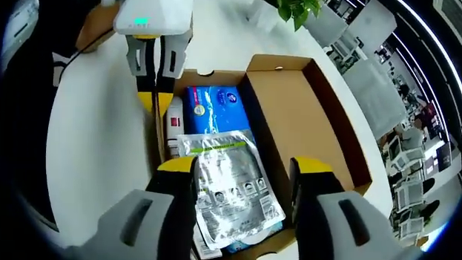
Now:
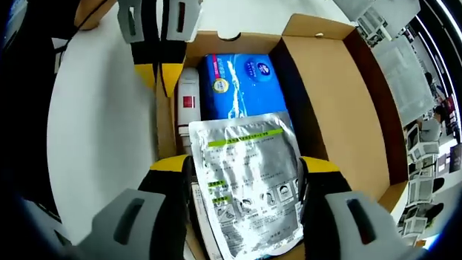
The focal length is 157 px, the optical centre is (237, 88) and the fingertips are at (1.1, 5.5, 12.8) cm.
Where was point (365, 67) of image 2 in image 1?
[321, 92]
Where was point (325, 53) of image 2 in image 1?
[283, 82]
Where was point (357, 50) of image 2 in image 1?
[314, 78]
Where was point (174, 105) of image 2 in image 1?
[163, 123]
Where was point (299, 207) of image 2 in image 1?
[264, 202]
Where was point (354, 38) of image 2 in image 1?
[311, 68]
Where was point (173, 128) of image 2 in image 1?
[162, 141]
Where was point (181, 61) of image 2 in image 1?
[172, 91]
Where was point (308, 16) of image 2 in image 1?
[268, 55]
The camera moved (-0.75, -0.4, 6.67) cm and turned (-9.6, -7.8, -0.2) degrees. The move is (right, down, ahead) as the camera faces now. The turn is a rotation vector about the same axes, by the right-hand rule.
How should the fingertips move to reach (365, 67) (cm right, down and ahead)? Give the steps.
In image 1: (321, 92)
Lens distortion: too large to triangulate
Depth ≈ 20.8 cm
Right of the camera ≈ 22.6 cm
Down from the camera ≈ -3.6 cm
Offset = (right, down, depth) - fingertips = (22.6, -3.6, 20.8) - (1.1, 5.5, 12.8) = (21.5, -9.1, 8.0) cm
If I closed now, would that point be between the fingertips? no
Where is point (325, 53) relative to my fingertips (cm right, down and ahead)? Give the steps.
In image 1: (283, 82)
Lens distortion: too large to triangulate
Depth ≈ 21.1 cm
Right of the camera ≈ 13.5 cm
Down from the camera ≈ -5.5 cm
Offset = (right, down, depth) - fingertips = (13.5, -5.5, 21.1) - (1.1, 5.5, 12.8) = (12.4, -11.0, 8.3) cm
If I closed now, would that point be between the fingertips? no
